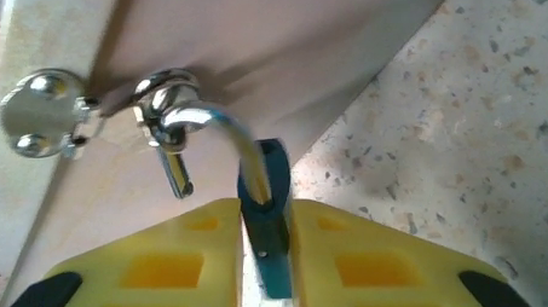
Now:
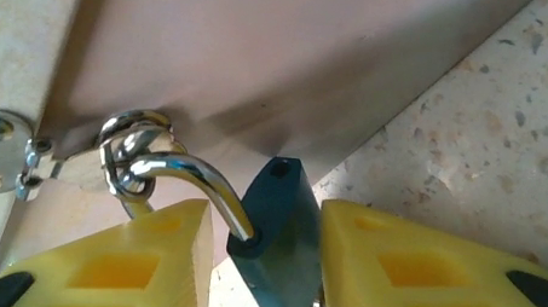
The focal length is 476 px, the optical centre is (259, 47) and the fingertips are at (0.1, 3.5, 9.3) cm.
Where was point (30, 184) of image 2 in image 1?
[78, 142]
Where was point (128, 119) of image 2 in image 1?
[162, 78]
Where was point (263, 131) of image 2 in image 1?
[275, 85]
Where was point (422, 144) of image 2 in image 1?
[412, 84]
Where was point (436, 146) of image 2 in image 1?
[424, 84]
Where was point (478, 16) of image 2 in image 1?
out of view
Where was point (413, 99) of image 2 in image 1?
[400, 47]
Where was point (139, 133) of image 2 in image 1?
[174, 89]
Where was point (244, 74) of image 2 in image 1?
[260, 32]
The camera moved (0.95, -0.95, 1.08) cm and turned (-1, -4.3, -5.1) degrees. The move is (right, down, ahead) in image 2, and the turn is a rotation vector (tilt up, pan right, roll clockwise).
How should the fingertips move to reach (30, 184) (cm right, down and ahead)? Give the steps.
Same point in image 1: (78, 142)
Lens distortion: small
Corrected for the turn = (78, 142) rotated by (1, 4.3, 5.1) degrees = (111, 117)
Disparity in x = 111 - 30 = 81 px
Pixels from centre = 111 - 259 = -148 px
Depth = (focal length * move right - pixels from centre * move ahead) / disparity = (476 * 0.95 - (-148) * 1.08) / 81 = (452.2 - (-159.84)) / 81 = 612.04 / 81 = 7.6 cm
Right of the camera = (x - centre x) * depth / focal length = (30 - 259) * 7.6 / 476 = -3.7 cm
Down from the camera = (y - centre y) * depth / focal length = (184 - 47) * 7.6 / 476 = 2.2 cm
Offset = (right, down, depth) - fingertips = (-3.7, 2.2, 7.6) - (0.1, 3.5, 9.3) = (-3.8, -1.3, -1.7) cm
Between the fingers? no
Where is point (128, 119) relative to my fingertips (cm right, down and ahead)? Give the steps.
Same point in image 1: (162, 78)
Lens distortion: small
Corrected for the turn = (162, 78) rotated by (1, 4.3, 5.1) degrees = (197, 62)
Disparity in x = 197 - 128 = 69 px
Pixels from centre = 197 - 259 = -62 px
Depth = (focal length * move right - pixels from centre * move ahead) / disparity = (476 * 0.95 - (-62) * 1.08) / 69 = (452.2 - (-66.96)) / 69 = 519.16 / 69 = 7.5 cm
Right of the camera = (x - centre x) * depth / focal length = (128 - 259) * 7.5 / 476 = -2.1 cm
Down from the camera = (y - centre y) * depth / focal length = (119 - 47) * 7.5 / 476 = 1.1 cm
Offset = (right, down, depth) - fingertips = (-2.1, 1.1, 7.5) - (0.1, 3.5, 9.3) = (-2.2, -2.4, -1.8) cm
Between the fingers? no
